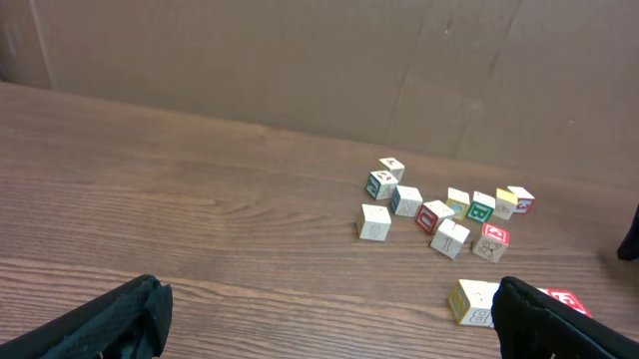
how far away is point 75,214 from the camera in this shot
32.5 centimeters.
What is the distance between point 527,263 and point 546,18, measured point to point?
39.8 centimeters.
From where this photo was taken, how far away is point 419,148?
63.6 centimeters.
